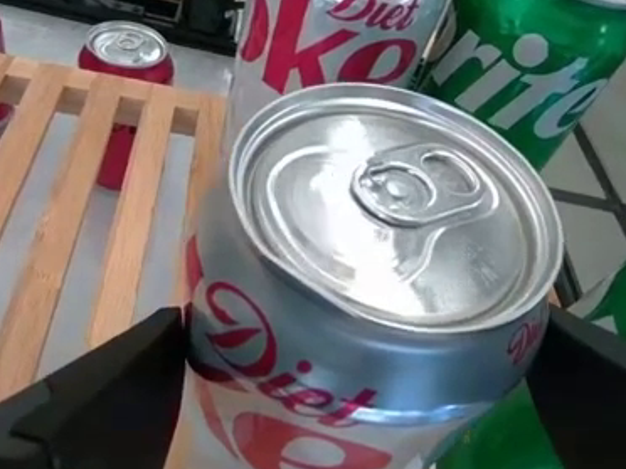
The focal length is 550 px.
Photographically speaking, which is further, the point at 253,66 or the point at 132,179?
the point at 132,179

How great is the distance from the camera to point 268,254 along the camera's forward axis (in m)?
0.079

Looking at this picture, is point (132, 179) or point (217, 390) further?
point (132, 179)

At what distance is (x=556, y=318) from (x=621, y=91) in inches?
133.69

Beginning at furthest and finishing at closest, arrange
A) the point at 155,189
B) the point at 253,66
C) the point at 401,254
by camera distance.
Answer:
the point at 155,189
the point at 253,66
the point at 401,254

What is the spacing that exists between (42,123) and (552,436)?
0.233 m

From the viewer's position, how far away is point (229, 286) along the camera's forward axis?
8.6 cm

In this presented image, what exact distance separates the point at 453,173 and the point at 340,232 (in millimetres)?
27

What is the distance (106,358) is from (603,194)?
8.259ft

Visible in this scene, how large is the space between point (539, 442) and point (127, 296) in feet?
0.469

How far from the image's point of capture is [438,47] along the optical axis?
21.4 cm

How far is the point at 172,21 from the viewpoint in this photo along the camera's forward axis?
23.33 inches

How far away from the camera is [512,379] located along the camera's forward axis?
0.090m

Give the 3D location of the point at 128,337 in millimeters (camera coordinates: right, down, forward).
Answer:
(-30, 17, 89)

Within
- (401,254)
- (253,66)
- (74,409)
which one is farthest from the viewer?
(253,66)

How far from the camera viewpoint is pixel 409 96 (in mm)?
109

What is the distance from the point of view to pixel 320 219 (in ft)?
0.284

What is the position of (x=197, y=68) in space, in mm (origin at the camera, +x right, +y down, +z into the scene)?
(-123, -177, 581)

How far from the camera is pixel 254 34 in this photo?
0.187m

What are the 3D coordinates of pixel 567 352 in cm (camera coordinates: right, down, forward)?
(4.3, 2.0, 9.2)

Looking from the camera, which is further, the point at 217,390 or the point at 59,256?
the point at 59,256

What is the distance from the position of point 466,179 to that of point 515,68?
11.5cm

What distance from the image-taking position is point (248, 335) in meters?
0.086
